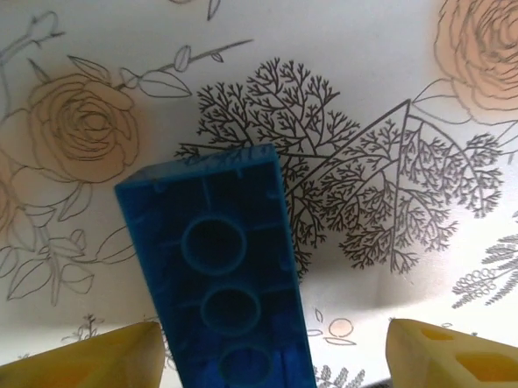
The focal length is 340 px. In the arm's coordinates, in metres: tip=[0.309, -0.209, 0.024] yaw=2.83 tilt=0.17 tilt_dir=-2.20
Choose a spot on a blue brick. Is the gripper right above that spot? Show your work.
Blue brick: pixel (218, 290)
Going straight down, the gripper lands at: (276, 335)
Offset right in the picture ≈ -0.013 m
Offset up in the picture ≈ 0.023 m
Picture right, in the arm's axes = (cos(yaw), sin(yaw)) = (cos(2.83), sin(2.83)) = (-0.952, 0.307)
Picture up, in the arm's axes = (-sin(yaw), cos(yaw)) = (-0.307, -0.952)
Move = offset right * picture right + offset up * picture up = -0.013 * (-0.952, 0.307) + 0.023 * (-0.307, -0.952) = (0.005, -0.026) m
Goal = tip + move = (0.309, -0.209) + (0.005, -0.026) = (0.314, -0.235) m
Distance to move = sqrt(0.005^2 + (-0.026)^2) = 0.026 m
Lined up (within 0.02 m)? 0.026 >= 0.02, so no
